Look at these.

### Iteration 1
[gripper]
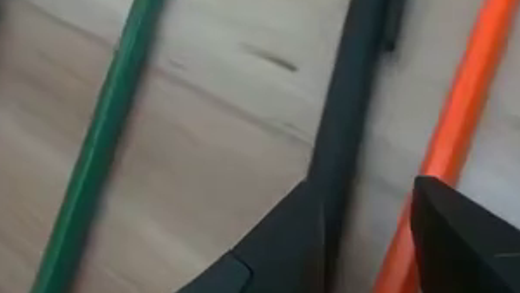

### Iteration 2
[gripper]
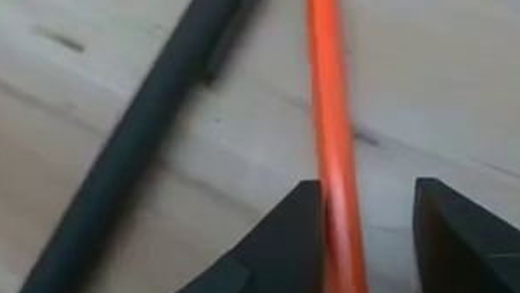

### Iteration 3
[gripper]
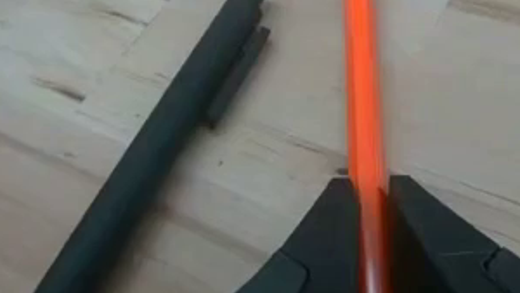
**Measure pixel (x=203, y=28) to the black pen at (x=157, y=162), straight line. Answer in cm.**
About 4.4 cm.

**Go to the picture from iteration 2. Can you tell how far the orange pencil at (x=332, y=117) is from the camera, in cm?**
About 12.0 cm.

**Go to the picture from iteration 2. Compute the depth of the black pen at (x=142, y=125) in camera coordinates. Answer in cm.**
About 12.5 cm.

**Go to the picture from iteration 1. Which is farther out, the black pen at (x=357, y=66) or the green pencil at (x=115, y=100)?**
The green pencil.

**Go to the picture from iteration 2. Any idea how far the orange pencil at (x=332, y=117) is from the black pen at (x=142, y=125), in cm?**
About 4.1 cm.

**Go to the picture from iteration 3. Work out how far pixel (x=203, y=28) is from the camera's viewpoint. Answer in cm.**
About 14.9 cm.

